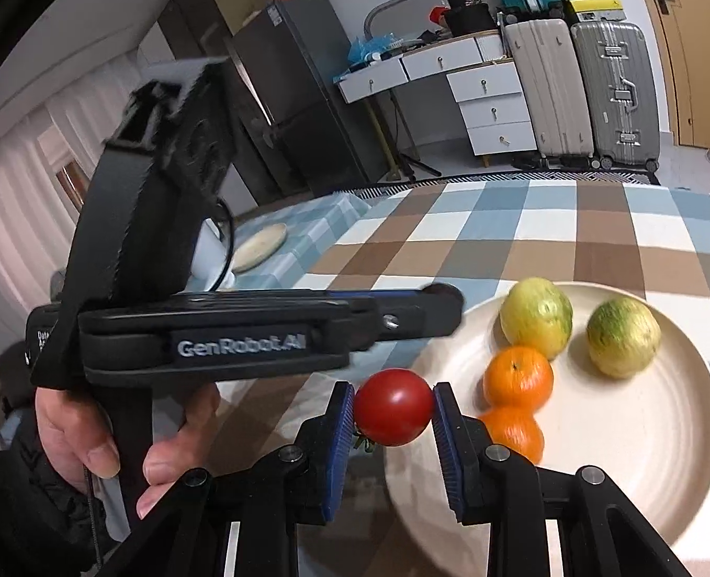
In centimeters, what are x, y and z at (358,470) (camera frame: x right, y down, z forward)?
(0.0, 11.9, 18.8)

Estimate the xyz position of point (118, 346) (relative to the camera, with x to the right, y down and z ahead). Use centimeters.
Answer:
(-6.8, 1.4, 7.3)

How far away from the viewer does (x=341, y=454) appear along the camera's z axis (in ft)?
0.277

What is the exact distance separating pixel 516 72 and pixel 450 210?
1.293 m

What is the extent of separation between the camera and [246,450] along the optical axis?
0.241 m

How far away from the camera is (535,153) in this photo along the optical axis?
53.58 inches

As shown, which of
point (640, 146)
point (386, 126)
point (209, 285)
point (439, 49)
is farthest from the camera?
point (386, 126)

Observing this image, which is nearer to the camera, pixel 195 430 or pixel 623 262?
pixel 195 430

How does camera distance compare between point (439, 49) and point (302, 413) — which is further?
point (439, 49)

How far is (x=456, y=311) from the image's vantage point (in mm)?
146

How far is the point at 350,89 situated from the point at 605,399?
1.897 metres

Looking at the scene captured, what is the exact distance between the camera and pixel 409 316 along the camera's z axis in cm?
13.3

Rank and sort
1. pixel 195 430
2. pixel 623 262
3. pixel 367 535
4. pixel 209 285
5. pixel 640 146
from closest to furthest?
pixel 195 430 → pixel 367 535 → pixel 623 262 → pixel 209 285 → pixel 640 146

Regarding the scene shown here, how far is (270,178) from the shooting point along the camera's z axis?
261.7 centimetres

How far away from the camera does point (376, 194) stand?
1.905 m

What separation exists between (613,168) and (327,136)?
1.660 meters

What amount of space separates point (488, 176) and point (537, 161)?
0.276m

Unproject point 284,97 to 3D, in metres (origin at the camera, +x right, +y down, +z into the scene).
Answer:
(-0.498, -1.280, 1.840)

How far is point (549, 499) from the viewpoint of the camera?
5.3cm

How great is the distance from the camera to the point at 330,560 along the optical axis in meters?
0.143

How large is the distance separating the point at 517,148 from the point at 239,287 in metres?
1.456

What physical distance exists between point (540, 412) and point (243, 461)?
0.764 feet

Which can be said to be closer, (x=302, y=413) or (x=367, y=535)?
(x=367, y=535)
